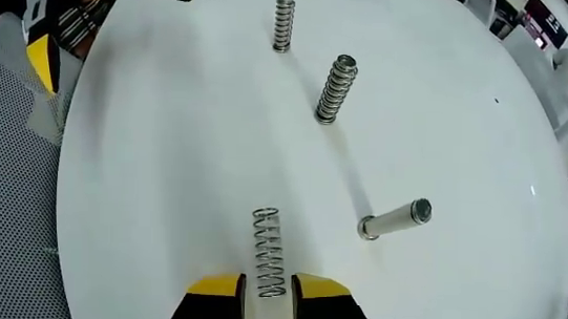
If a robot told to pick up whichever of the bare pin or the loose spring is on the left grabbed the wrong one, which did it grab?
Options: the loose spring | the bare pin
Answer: the bare pin
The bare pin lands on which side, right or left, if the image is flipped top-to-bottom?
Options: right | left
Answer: right
